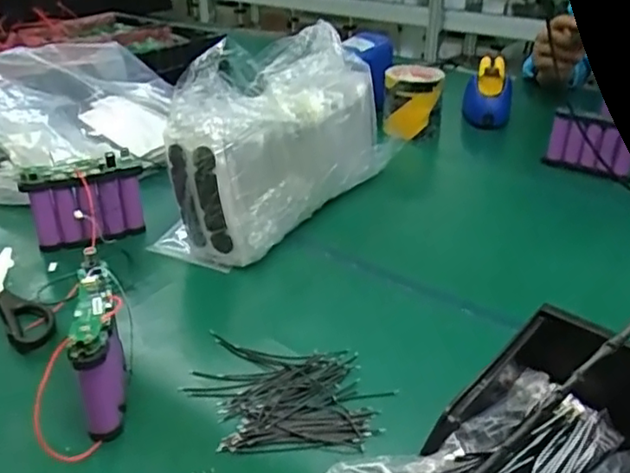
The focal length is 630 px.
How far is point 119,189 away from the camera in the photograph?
2.263ft

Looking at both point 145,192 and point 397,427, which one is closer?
point 397,427

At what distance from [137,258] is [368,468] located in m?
0.402

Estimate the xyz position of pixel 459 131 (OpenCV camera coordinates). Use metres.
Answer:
(0.247, -0.179, 1.076)

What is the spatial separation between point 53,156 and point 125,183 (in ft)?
0.396

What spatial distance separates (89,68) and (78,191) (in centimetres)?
34.2

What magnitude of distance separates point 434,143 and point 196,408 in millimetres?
686

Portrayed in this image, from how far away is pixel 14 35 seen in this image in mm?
1262

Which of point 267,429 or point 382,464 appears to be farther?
point 267,429

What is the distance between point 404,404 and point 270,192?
0.268 m

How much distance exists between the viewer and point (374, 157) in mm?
815

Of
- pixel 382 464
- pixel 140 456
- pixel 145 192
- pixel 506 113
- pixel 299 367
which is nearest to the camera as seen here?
pixel 382 464

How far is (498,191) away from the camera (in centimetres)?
87.1

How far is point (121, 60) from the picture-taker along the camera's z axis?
3.162 feet

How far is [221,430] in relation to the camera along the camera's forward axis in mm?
455

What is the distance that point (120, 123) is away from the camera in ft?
3.113

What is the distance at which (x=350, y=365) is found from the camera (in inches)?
20.49

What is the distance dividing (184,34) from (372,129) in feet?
1.765

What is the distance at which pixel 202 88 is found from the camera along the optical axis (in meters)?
0.607

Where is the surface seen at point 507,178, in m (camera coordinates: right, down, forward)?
(0.276, -0.084, 0.904)

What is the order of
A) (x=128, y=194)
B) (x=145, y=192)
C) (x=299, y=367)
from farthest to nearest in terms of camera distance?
(x=145, y=192) > (x=128, y=194) > (x=299, y=367)

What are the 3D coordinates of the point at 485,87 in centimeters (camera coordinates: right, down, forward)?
(28.7, -24.9, 106.0)

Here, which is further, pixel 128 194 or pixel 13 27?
pixel 13 27
